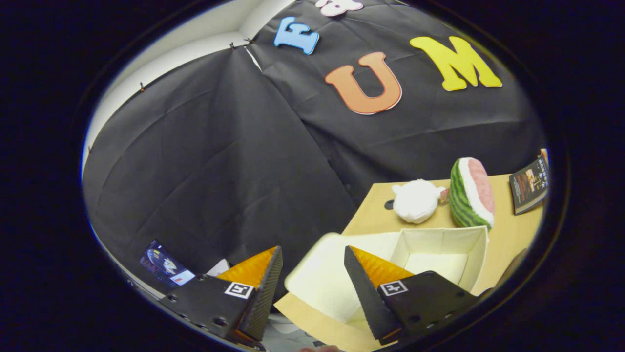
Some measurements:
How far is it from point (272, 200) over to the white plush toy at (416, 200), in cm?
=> Approx. 65.5 centimetres
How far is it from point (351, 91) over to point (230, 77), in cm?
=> Approx. 70.8 centimetres
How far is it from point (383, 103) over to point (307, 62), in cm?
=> Approx. 49.0 centimetres
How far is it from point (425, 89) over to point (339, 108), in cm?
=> Approx. 45.2 centimetres
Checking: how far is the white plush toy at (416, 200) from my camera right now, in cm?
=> Approx. 40.6 centimetres
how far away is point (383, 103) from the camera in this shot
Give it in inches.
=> Approx. 23.1 inches
